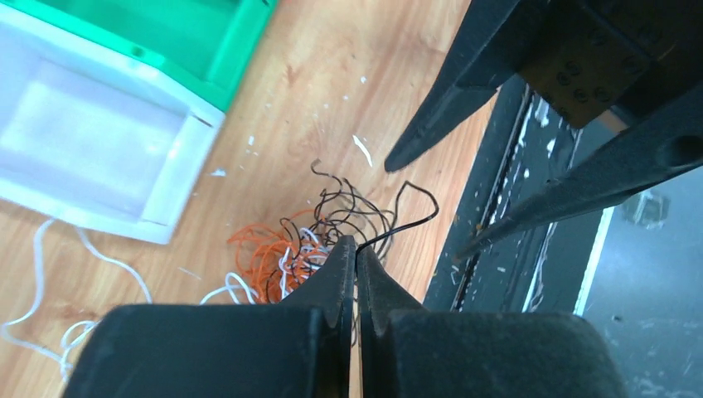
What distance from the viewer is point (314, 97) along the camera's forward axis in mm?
349

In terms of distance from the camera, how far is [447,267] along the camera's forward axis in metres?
0.363

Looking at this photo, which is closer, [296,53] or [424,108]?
[424,108]

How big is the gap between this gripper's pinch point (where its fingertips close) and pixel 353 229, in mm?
195

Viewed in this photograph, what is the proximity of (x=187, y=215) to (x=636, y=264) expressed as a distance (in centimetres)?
46.5

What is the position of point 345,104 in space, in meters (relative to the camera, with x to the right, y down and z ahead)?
(-0.012, -0.097, 0.354)

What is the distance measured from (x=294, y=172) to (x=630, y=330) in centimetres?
38.9

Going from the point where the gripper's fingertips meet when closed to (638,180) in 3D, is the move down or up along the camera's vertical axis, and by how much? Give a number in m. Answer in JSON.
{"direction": "up", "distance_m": 0.025}

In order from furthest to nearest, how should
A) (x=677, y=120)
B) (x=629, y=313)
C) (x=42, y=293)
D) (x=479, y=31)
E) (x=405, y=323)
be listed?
(x=629, y=313), (x=42, y=293), (x=479, y=31), (x=677, y=120), (x=405, y=323)

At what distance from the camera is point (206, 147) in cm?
29.9

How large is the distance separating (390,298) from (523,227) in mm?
68

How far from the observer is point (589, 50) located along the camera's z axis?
127 mm

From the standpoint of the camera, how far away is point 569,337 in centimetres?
3.3

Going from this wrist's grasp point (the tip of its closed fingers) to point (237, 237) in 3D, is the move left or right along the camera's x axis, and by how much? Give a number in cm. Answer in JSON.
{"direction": "left", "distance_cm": 10.9}

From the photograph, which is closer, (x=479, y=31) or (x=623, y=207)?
(x=479, y=31)

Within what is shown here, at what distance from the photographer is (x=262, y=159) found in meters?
0.337

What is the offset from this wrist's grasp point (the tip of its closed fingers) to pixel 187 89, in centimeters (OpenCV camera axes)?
(-13.1, -10.6, 12.5)

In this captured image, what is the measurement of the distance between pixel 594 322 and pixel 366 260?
371mm

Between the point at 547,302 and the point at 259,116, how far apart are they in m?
0.342

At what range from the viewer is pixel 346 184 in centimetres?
34.7

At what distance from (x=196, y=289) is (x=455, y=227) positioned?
9.97 inches

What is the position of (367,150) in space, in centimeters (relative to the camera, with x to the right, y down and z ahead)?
(1.0, -5.1, 35.3)

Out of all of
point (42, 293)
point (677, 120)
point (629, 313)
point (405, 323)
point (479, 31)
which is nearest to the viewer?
point (405, 323)

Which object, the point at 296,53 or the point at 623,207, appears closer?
the point at 296,53

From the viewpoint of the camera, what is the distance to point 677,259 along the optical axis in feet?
1.292

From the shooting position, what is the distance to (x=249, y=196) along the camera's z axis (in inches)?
13.06

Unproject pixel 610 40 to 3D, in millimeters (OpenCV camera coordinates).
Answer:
(85, -54, 118)
